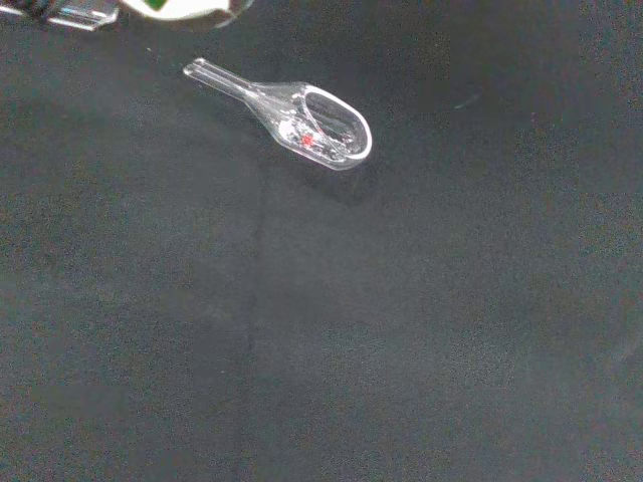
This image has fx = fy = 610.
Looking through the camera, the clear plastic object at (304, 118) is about 34.8cm away.
